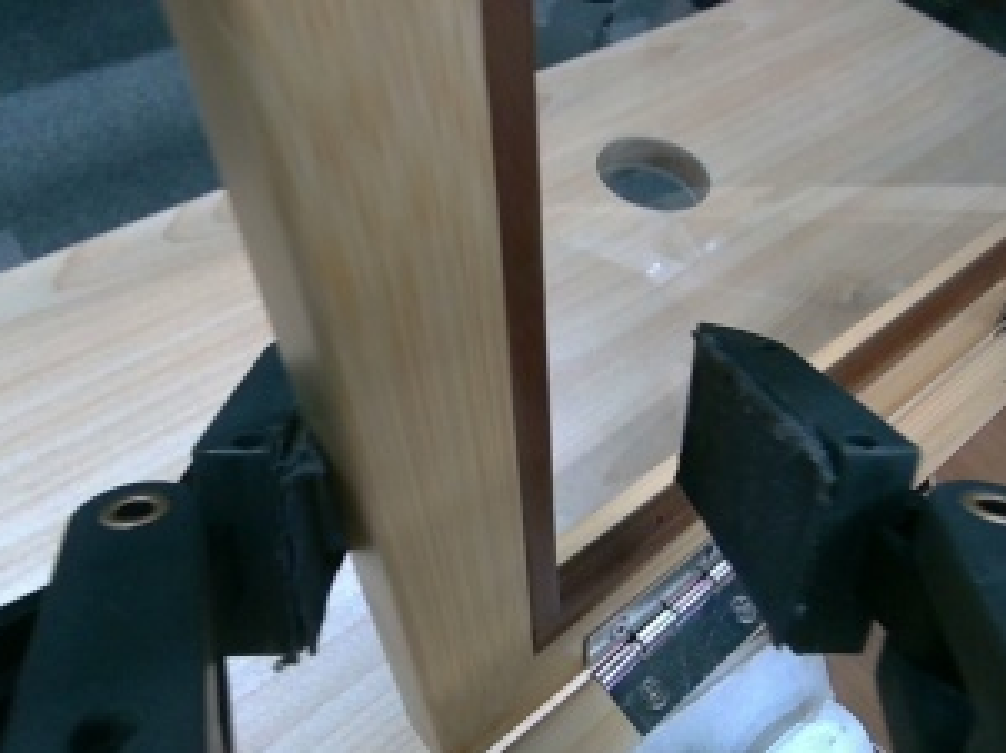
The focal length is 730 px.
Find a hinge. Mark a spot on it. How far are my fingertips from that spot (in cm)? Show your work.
Where the fingertips would meet: pixel (533, 413), depth ≈ 11.2 cm
Hinge: pixel (687, 624), depth ≈ 12.5 cm
Ahead = object depth − fingertip depth = 12.5 − 11.2 = 1.3 cm
Right of the fingertips ≈ 2.8 cm
Down from the fingertips ≈ 3.7 cm
Straight-line distance = √(ahead² + right² + down²) = √(1.3² + 2.8² + 3.7²) = 4.8 cm
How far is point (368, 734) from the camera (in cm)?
17.7
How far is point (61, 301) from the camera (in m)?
0.246
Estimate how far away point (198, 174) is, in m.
1.274
